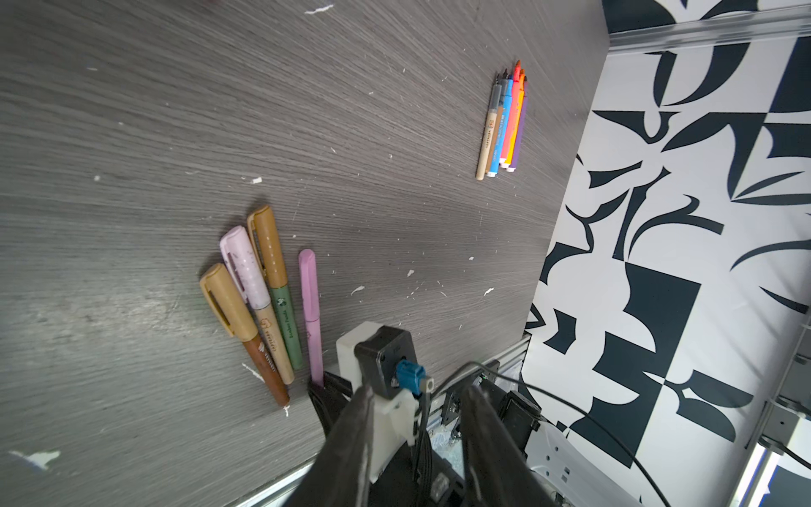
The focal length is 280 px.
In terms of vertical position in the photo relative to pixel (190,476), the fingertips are further up.
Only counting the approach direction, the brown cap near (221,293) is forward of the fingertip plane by 8.9 cm.
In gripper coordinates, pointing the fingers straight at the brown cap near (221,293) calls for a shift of 12.5 cm to the left and 2.2 cm down.
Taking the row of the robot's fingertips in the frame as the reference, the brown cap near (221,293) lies above it.
